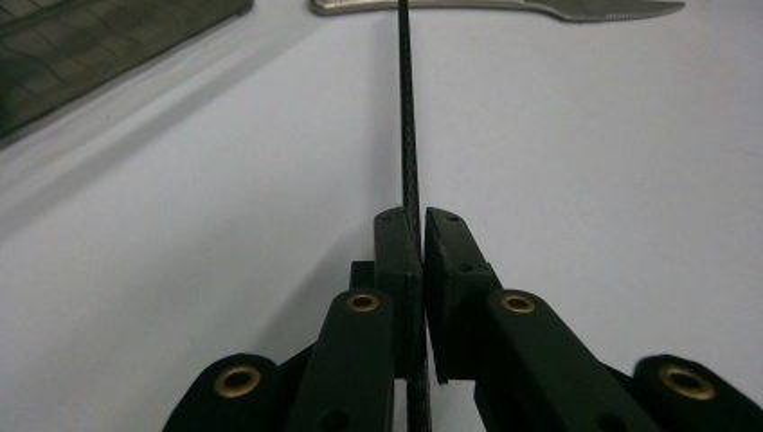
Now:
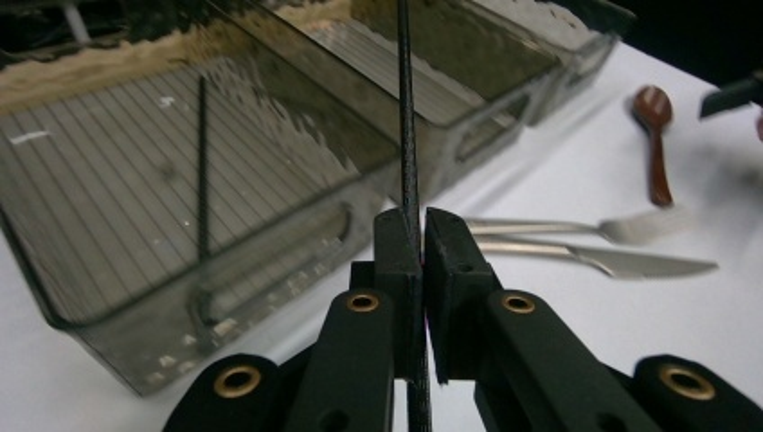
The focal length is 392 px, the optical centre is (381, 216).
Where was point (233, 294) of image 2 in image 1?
out of view
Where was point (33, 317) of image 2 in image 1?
out of view
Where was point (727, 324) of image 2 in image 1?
[700, 58]
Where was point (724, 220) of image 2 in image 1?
out of view
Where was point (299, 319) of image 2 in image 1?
[152, 91]
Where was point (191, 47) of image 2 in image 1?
out of view
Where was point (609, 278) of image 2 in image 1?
[562, 25]
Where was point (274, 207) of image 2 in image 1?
out of view
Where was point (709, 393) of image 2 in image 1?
on the gripper
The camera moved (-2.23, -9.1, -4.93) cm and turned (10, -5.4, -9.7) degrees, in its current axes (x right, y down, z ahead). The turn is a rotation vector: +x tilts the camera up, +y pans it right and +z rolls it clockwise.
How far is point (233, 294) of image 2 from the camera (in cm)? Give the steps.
Match in image 1: out of view, so can't triangulate
Depth ≈ 17.1 cm
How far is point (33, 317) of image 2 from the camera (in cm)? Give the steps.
Match in image 1: out of view, so can't triangulate
Depth ≈ 19.4 cm
